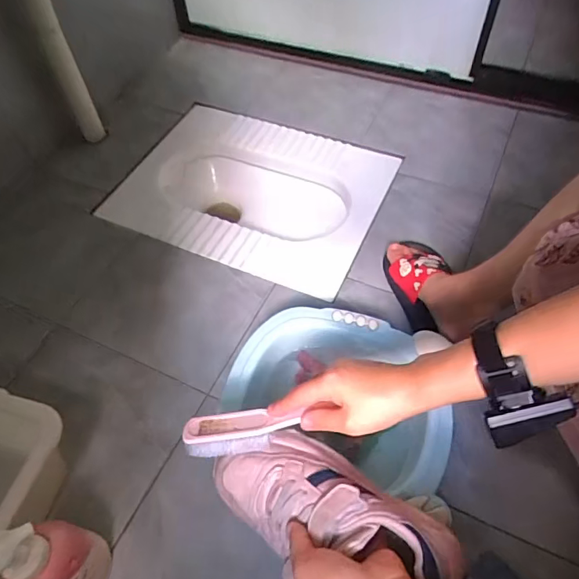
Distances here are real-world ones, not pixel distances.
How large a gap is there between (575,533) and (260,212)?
0.879 metres

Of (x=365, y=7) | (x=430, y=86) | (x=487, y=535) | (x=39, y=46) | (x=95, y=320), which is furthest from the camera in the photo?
(x=430, y=86)

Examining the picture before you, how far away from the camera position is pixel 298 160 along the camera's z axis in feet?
3.569

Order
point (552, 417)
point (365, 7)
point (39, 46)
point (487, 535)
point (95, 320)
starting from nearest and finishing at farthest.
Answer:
point (552, 417), point (487, 535), point (365, 7), point (95, 320), point (39, 46)

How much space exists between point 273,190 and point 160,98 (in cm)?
35.3

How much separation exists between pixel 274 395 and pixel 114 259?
1.334ft

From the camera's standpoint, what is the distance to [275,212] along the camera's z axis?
1.150 meters

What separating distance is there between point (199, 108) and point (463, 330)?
83.4cm

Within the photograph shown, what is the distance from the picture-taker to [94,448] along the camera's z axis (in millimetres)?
654

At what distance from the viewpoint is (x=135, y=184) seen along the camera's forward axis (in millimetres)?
1072

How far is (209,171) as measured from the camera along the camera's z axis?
1.115 metres

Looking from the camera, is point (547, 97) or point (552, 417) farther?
point (547, 97)

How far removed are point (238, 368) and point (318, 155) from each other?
2.063 ft

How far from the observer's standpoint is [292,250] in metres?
0.920

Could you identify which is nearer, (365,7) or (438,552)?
(438,552)

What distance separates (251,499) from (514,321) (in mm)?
286

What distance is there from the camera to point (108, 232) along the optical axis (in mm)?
884

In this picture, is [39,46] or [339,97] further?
[339,97]

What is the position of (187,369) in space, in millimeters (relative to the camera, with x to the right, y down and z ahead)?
(-167, 130, 755)

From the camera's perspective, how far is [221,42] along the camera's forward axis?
129.4 centimetres

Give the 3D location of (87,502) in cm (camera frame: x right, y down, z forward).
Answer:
(-26.9, 28.5, 62.0)

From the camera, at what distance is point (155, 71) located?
3.625ft

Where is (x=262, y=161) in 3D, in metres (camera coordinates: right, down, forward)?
(-0.064, -0.306, 1.109)
